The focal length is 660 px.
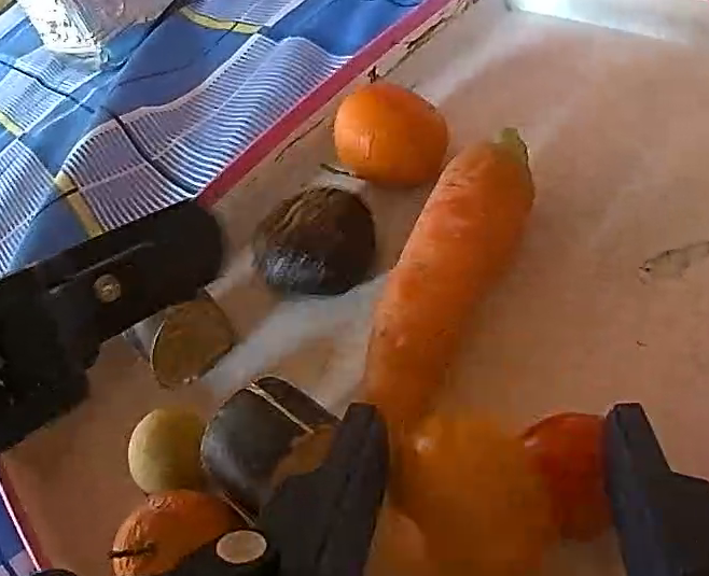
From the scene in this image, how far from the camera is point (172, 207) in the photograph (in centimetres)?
14.0

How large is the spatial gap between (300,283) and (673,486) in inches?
5.61

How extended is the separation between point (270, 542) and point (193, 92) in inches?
12.82

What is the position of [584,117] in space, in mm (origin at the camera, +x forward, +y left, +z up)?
(225, -83, 62)

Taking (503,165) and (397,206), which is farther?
(397,206)

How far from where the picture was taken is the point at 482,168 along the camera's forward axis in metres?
0.186

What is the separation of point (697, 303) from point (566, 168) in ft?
0.231

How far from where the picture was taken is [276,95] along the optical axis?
0.314 m

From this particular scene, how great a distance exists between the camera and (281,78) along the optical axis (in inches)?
12.67

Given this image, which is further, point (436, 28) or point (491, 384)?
point (436, 28)

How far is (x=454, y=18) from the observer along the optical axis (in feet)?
0.904

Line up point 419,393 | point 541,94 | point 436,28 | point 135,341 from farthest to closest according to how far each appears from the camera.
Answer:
1. point 436,28
2. point 541,94
3. point 135,341
4. point 419,393

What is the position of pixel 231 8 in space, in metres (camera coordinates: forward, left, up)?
(0.428, 0.092, 0.190)

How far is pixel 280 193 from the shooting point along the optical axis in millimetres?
249

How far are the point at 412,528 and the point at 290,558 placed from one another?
4.1 cm

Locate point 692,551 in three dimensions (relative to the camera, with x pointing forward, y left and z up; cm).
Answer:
(7.3, -4.2, -3.5)

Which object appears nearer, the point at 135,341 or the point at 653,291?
the point at 653,291

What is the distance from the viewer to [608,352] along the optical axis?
0.167m

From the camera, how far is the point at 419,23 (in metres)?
0.266

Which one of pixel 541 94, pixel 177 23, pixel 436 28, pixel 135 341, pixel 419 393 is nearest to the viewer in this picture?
pixel 419 393

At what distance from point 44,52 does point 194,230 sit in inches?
21.03

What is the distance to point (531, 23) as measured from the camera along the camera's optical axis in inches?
10.82

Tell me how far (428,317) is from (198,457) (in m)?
0.074
